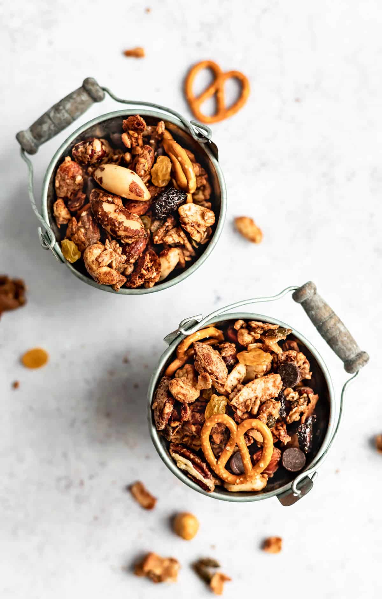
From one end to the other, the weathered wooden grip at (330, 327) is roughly 6 cm.
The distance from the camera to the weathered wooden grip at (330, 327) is 48 cm.
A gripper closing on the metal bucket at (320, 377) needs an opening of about 11 cm.
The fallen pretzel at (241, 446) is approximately 4 cm in width.
